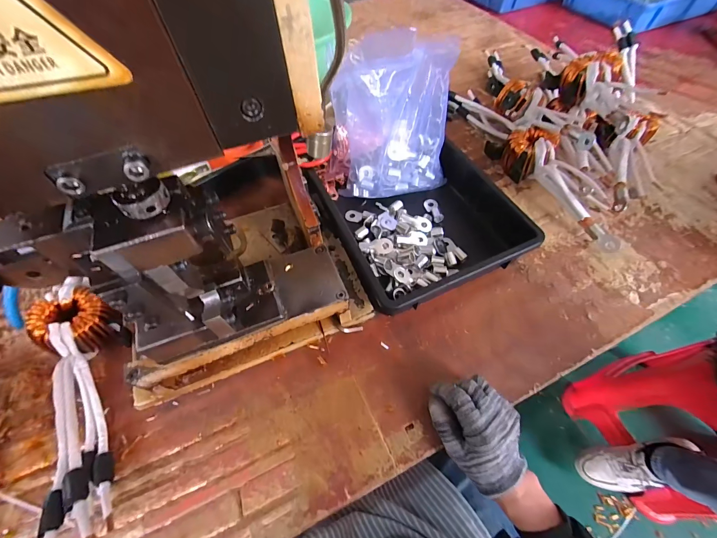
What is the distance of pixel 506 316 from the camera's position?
16.76 inches

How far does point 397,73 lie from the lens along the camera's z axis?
1.291 ft

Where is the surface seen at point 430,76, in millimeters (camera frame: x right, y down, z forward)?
(101, -269, 434)

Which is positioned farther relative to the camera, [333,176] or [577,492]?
[577,492]

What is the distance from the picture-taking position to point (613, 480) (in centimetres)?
78.6

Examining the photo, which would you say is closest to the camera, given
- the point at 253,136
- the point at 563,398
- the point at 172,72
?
the point at 172,72

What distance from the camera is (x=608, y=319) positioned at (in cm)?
41.6

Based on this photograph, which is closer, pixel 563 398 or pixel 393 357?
pixel 393 357

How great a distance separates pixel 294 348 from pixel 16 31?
0.344 meters

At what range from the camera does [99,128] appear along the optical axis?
5.68 inches

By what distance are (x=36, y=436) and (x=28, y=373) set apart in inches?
3.36

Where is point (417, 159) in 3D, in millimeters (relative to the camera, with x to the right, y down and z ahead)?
(96, -179, 506)

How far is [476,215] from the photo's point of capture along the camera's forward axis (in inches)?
20.12

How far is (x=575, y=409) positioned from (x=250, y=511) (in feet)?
3.400

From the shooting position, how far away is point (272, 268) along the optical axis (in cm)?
37.3

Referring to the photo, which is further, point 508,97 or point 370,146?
point 508,97

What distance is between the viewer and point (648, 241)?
1.629 ft

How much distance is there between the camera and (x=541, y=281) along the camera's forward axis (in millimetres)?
452

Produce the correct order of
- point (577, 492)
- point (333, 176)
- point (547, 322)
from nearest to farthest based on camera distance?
point (547, 322) → point (333, 176) → point (577, 492)

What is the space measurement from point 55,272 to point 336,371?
0.927 feet

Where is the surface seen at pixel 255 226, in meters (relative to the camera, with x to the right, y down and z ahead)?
(-0.166, -0.068, 0.500)

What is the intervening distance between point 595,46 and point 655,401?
0.955 meters

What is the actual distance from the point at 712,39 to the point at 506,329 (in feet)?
4.504
